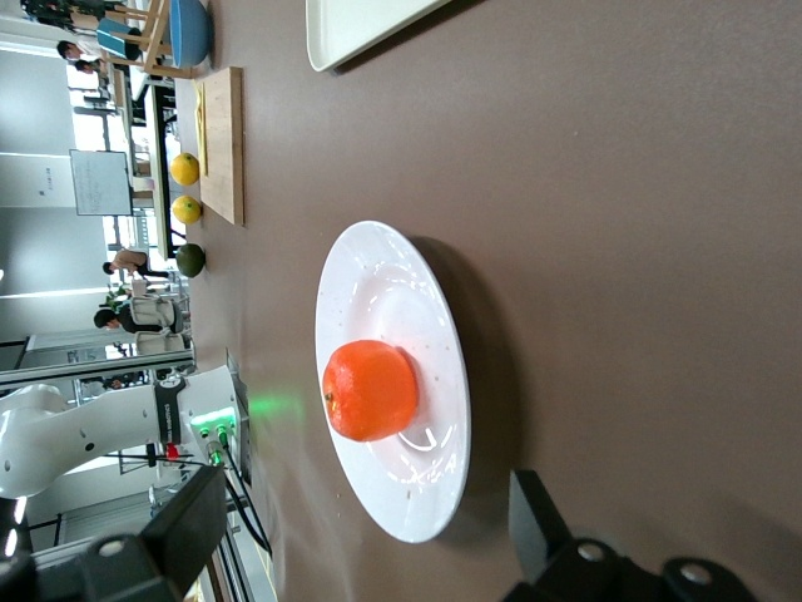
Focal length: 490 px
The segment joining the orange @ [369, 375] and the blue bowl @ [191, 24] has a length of 83 cm.
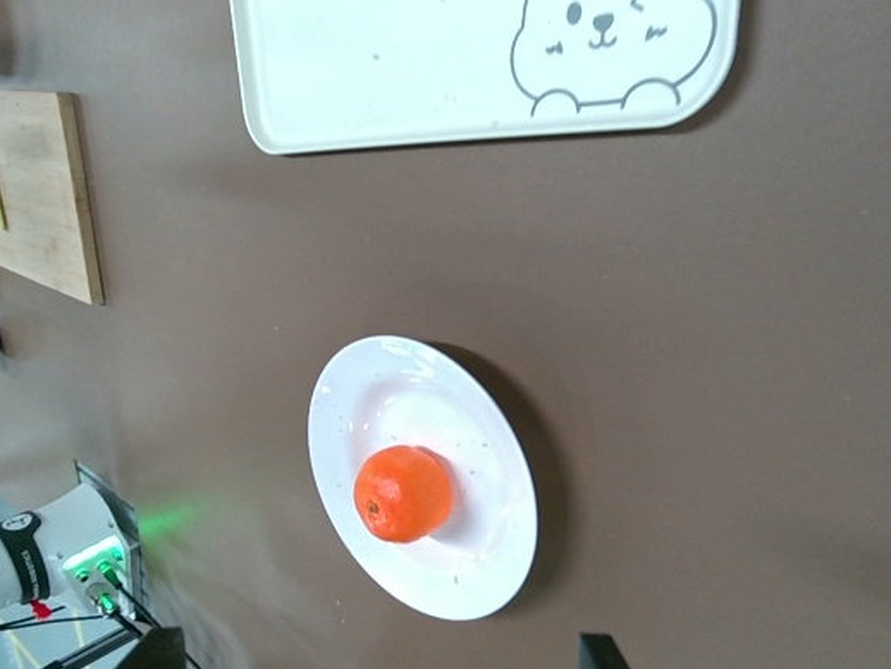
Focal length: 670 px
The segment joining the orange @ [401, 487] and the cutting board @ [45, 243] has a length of 67 cm.
